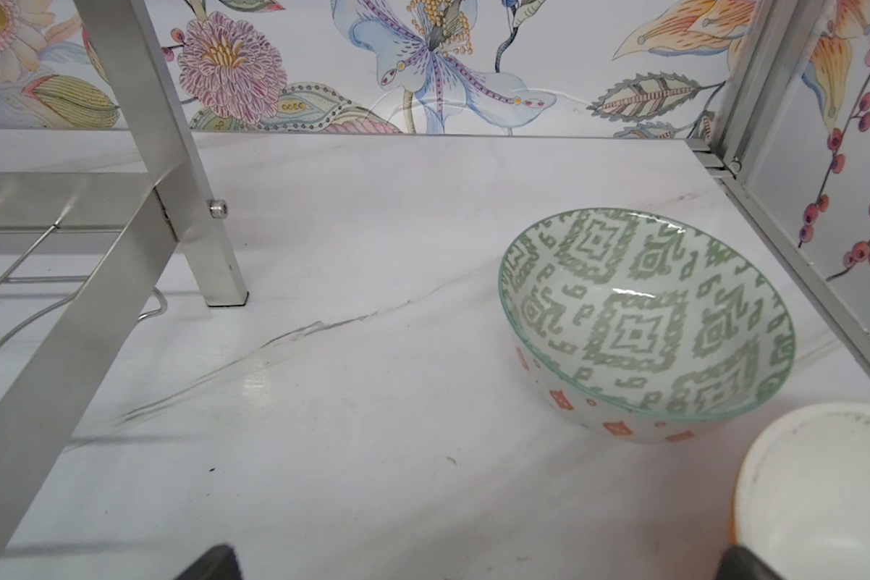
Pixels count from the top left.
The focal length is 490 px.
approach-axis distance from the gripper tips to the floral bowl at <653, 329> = 15.5 cm
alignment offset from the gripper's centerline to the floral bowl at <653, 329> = right 8.9 cm, down 3.5 cm
